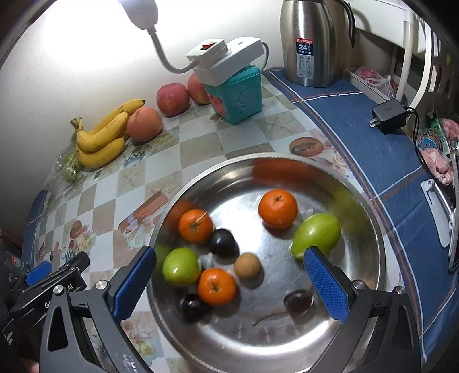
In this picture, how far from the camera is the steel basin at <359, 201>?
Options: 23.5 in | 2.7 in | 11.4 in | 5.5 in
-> 5.5 in
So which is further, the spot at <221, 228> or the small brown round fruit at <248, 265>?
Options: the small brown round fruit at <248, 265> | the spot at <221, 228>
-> the spot at <221, 228>
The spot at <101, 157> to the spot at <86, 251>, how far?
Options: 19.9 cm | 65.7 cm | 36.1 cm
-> 19.9 cm
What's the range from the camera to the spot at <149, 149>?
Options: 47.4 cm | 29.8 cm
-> 29.8 cm
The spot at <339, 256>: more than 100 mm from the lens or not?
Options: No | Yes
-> Yes
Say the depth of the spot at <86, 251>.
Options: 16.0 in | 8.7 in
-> 8.7 in
